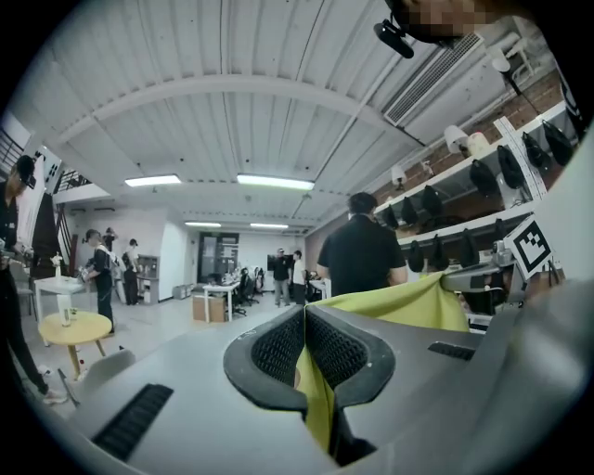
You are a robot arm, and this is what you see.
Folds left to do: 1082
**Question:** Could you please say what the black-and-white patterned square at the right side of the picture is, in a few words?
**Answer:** A fiducial marker tag

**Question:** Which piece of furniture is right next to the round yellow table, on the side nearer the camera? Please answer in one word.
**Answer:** Chair

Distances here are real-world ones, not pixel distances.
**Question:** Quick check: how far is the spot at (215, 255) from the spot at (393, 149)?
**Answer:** approximately 622 centimeters

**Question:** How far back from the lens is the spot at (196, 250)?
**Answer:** approximately 494 centimeters

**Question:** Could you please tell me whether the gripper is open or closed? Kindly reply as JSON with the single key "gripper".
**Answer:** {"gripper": "closed"}

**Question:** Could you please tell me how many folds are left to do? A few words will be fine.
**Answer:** 1082 folds

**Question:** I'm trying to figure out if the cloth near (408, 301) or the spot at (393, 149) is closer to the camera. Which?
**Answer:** the cloth near (408, 301)

